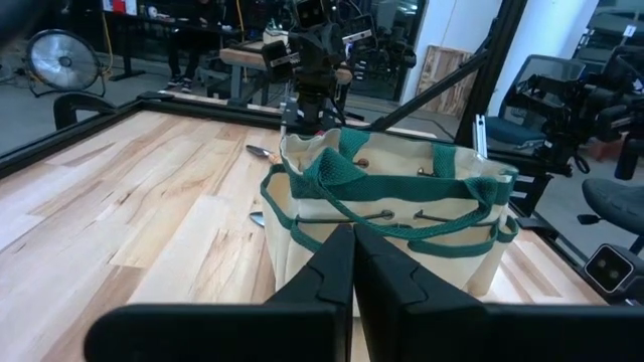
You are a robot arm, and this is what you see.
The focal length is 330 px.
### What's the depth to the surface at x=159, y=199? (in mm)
Roughly 462 mm

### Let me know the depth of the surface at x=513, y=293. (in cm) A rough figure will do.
Roughly 41 cm

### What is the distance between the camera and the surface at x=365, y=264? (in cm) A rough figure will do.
Roughly 8 cm

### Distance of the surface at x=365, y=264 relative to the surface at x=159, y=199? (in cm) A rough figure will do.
Roughly 45 cm

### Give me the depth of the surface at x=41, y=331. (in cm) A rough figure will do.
Roughly 26 cm

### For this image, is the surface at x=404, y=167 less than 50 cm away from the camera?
Yes

